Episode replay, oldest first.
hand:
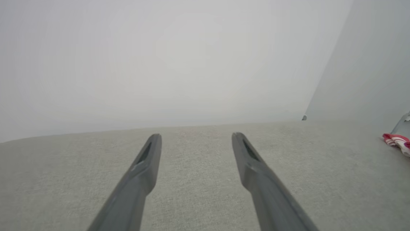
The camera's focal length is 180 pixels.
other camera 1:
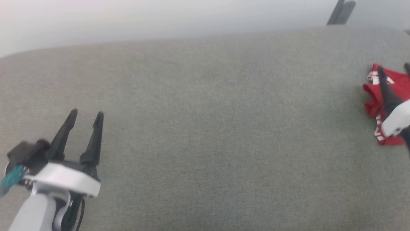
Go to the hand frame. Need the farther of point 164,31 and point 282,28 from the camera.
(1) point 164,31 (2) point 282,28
(2) point 282,28

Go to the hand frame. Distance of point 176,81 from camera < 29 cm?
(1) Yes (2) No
(2) No

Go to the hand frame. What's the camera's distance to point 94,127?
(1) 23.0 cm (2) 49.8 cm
(2) 49.8 cm

